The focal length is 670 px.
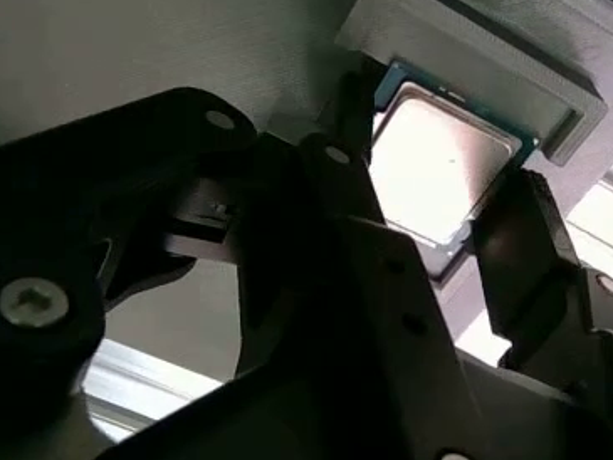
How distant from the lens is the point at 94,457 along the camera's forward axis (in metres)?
0.07

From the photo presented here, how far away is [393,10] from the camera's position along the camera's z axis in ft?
0.42

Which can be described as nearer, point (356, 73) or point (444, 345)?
point (444, 345)

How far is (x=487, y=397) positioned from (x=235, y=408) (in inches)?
1.25

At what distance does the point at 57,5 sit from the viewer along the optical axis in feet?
0.48

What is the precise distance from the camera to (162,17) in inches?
5.73

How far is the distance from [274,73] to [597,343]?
3.56 inches

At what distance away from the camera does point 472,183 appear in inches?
5.80

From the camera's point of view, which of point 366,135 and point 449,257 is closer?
point 366,135

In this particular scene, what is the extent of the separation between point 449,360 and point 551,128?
0.267 ft

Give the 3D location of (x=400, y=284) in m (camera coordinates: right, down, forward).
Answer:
(0.012, 0.007, 0.086)

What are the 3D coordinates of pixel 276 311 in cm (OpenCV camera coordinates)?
(-0.4, 1.2, 9.9)

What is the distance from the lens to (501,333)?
130 mm

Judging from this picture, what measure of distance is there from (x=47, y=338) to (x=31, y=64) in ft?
0.35

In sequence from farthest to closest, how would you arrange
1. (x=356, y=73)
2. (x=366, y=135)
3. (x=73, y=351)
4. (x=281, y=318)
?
(x=356, y=73) > (x=366, y=135) > (x=281, y=318) > (x=73, y=351)

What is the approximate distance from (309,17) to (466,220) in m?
0.06

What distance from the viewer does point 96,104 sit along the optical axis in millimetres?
160

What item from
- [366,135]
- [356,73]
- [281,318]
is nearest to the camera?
[281,318]

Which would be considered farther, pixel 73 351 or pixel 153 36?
pixel 153 36

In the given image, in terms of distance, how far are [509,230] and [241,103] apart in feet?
0.22

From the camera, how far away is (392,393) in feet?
0.23

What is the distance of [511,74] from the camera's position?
0.13 m

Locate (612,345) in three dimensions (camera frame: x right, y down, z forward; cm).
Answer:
(4.5, 1.7, 9.4)
